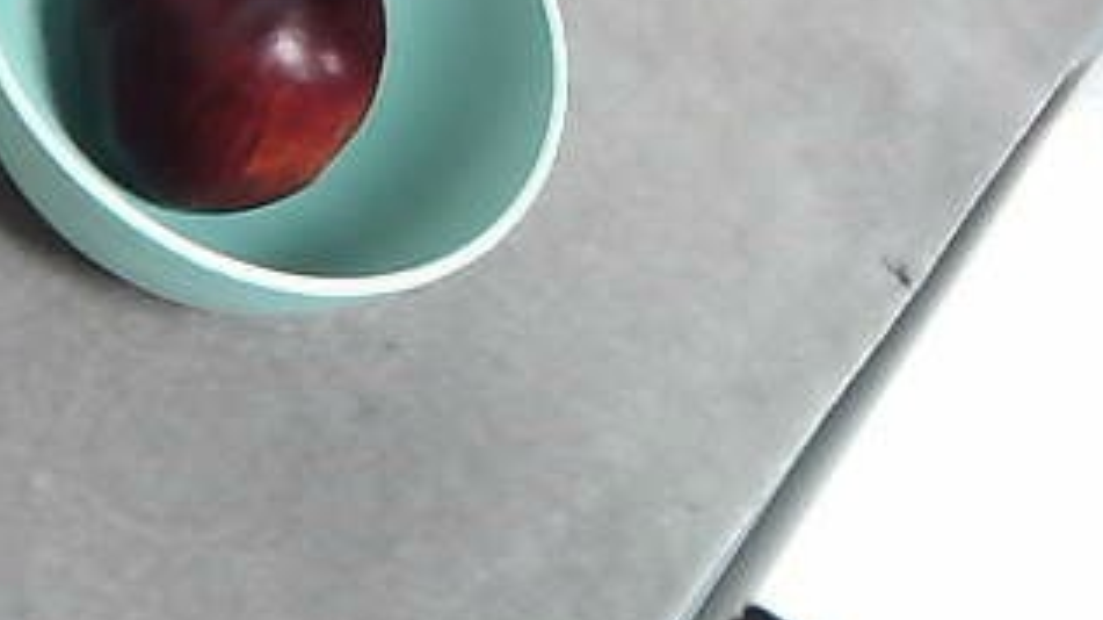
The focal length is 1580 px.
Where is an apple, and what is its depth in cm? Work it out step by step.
Pixel: (238, 19)
Opposite edges: (85, 36), (384, 36)
Apparent size = 384 - 85 = 299 px
Actual size ~ 5.6 cm
Depth = focal length * actual size / apparent size = 1580 * 5.6 / 299 = 29.6 cm
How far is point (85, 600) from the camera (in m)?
0.288
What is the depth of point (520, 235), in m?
0.364
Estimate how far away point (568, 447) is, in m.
0.347
